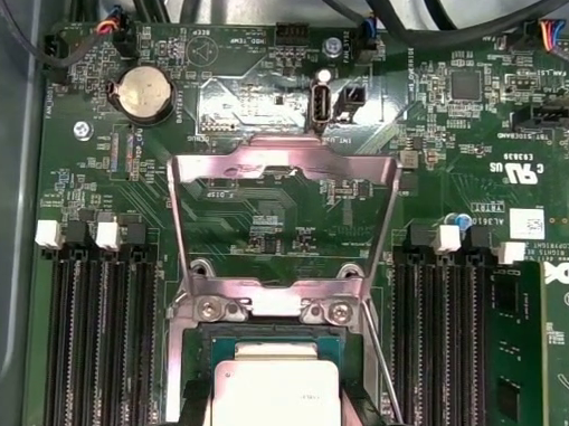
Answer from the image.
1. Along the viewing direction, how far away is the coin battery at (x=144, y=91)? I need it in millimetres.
164 millimetres
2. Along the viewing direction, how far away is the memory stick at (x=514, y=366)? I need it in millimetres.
141 millimetres
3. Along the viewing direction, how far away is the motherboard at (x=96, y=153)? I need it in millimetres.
168 millimetres
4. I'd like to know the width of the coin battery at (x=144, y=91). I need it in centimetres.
2.3 centimetres
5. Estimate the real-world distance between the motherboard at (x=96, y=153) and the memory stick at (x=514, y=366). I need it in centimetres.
16.2 centimetres
